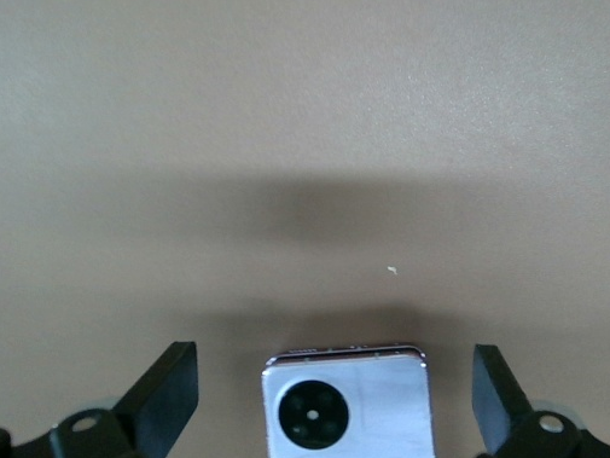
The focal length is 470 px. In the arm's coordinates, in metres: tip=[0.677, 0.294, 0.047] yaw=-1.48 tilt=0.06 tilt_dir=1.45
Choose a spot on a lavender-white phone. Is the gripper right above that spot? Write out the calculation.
Lavender-white phone: at (347, 410)
Where the gripper would land: (351, 302)
Error right in the image ≈ -0.001 m
Error up in the image ≈ -0.042 m
Image right, in the arm's axes = (cos(yaw), sin(yaw)) = (cos(-1.48), sin(-1.48)) = (0.091, -0.996)
Image up, in the arm's axes = (-sin(yaw), cos(yaw)) = (0.996, 0.091)
Move = error right · image right + error up · image up = -0.001 · (0.091, -0.996) + (-0.042) · (0.996, 0.091) = (-0.042, -0.003) m
Goal = tip + move = (0.677, 0.294) + (-0.042, -0.003) = (0.635, 0.291) m
Distance to move = √((-0.042)² + (-0.003)²) = 0.042 m
Lined up (within 0.02 m)? 0.042 ≥ 0.02, so no
